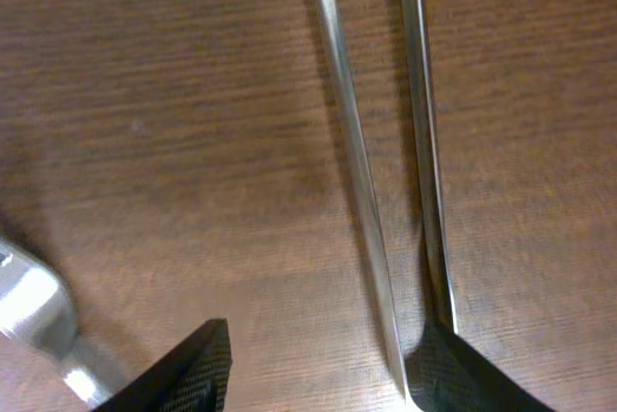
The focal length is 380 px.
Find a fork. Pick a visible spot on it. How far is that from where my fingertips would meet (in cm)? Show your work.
Where the fingertips would meet: pixel (320, 338), depth ≈ 9.5 cm
Fork: pixel (2, 282), depth ≈ 13.5 cm
Forward = object depth − fingertip depth = 13.5 − 9.5 = 4.0 cm
Right of the fingertips ≈ -11.3 cm
Down from the fingertips ≈ -0.5 cm
Distance = √(forward² + right² + down²) = √(4.0² + (-11.3)² + (-0.5)²) = 12.0 cm
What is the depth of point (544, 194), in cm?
14.6
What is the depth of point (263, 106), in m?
0.137
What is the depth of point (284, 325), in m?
0.143
